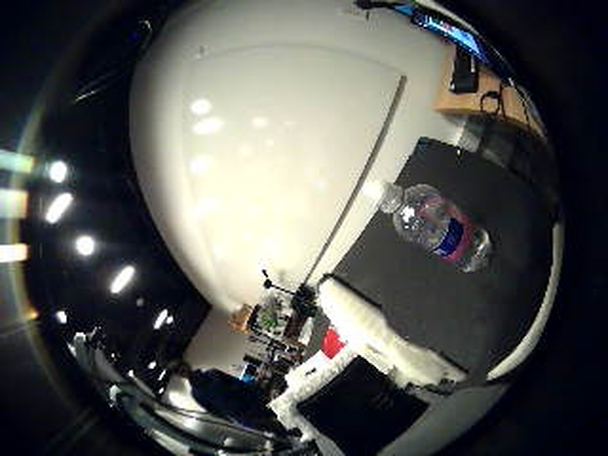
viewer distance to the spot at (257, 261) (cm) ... 137.4
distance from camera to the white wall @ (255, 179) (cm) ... 82.0
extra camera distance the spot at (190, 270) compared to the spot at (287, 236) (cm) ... 195.9
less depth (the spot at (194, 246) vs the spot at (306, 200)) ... spot at (306, 200)
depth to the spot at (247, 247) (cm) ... 129.4
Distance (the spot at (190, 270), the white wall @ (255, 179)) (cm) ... 359.6
